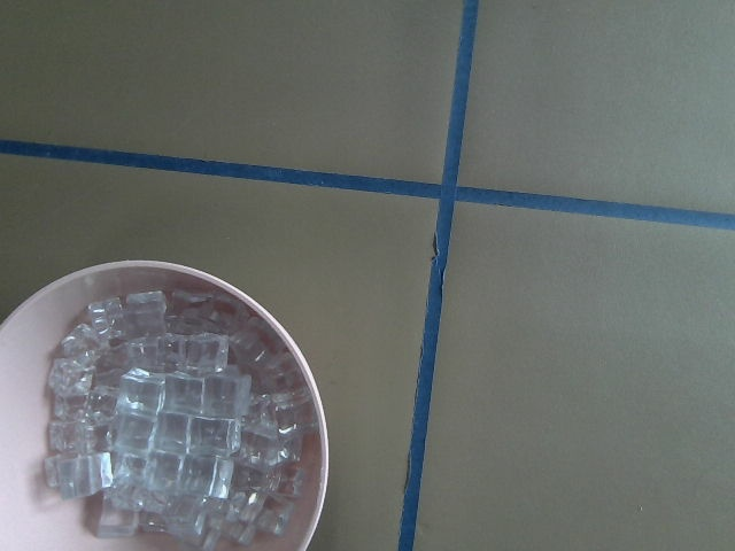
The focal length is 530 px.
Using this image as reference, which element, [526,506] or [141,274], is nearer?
[141,274]

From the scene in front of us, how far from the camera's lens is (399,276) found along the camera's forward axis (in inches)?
14.49

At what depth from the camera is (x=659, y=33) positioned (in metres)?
0.359

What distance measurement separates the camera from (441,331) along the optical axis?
0.366 m

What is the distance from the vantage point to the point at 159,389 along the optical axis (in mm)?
318

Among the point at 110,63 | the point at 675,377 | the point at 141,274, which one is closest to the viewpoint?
the point at 141,274

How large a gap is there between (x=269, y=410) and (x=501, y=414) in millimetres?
157

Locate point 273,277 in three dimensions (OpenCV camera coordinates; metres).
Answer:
(-0.067, 0.002, 0.374)

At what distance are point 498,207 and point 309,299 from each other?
146 mm

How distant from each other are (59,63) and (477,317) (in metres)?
0.354

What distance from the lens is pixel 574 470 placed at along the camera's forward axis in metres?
0.358

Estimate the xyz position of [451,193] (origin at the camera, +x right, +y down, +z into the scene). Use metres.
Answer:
(0.057, -0.056, 0.367)

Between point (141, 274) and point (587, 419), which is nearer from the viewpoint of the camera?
point (141, 274)

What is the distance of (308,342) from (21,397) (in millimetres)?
177

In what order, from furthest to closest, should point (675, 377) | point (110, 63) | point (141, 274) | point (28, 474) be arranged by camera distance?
1. point (110, 63)
2. point (675, 377)
3. point (28, 474)
4. point (141, 274)

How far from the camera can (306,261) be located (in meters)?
0.372

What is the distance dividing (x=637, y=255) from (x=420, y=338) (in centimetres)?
15.6

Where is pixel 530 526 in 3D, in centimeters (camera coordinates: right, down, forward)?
(10.9, 17.1, 35.9)

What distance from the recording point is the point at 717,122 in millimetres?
356

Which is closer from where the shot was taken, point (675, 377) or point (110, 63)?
point (675, 377)

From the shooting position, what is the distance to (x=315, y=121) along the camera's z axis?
1.227 ft

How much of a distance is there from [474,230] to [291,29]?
193 mm

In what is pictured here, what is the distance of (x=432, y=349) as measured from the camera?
1.200 feet
